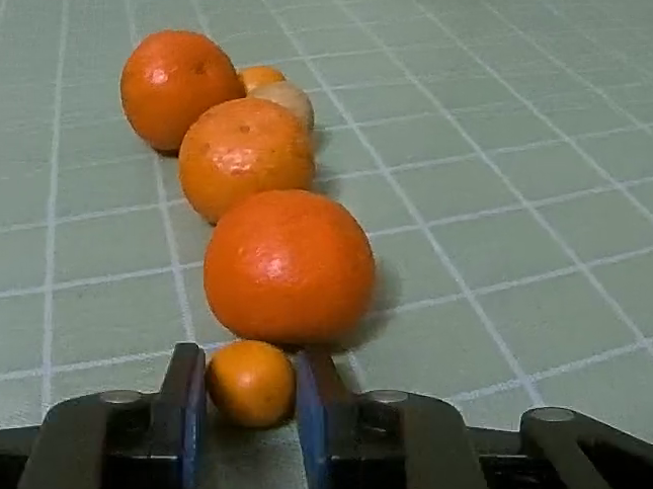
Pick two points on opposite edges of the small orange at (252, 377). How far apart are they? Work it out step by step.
True size ≈ 1.9 cm
Endpoints: (252, 340), (252, 428)
Apparent size = 428 − 340 = 88 px
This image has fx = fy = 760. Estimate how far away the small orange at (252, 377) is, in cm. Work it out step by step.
Depth = focal length × true size ÷ apparent size = 760 × 1.9 ÷ 88 = 16.4 cm
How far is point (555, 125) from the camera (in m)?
0.283
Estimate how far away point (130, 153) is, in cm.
28.2
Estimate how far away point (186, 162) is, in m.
0.224
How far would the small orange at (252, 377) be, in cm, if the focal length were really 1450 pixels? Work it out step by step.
Depth = focal length × true size ÷ apparent size = 1450 × 1.9 ÷ 88 = 31.3 cm
